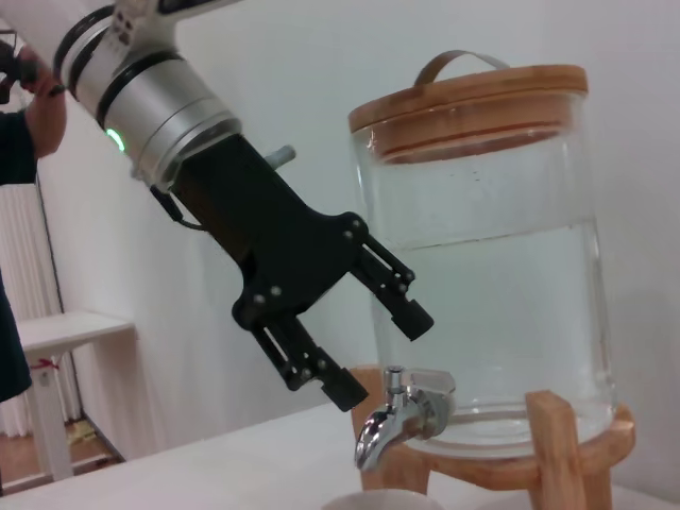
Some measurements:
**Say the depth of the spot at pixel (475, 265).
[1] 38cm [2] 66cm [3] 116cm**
1

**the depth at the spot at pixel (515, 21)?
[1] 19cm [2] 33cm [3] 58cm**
3

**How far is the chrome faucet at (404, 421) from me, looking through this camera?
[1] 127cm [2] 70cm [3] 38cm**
3

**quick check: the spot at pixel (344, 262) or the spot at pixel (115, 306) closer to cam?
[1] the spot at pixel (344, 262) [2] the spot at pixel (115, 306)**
1

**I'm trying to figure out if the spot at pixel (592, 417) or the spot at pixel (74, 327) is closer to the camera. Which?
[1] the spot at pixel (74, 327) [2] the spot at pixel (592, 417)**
2

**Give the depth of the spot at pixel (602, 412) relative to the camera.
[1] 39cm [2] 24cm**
1

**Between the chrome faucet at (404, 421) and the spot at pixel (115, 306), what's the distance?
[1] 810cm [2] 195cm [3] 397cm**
2

